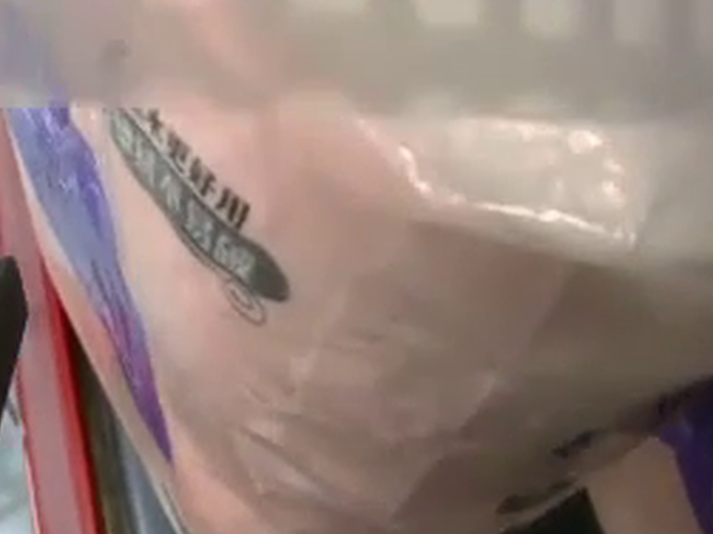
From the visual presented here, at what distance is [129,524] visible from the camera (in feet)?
0.795

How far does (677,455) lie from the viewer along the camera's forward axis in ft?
0.641

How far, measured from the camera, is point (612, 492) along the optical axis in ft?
0.747

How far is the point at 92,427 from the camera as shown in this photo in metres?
0.253

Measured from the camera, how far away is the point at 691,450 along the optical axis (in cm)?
19.0
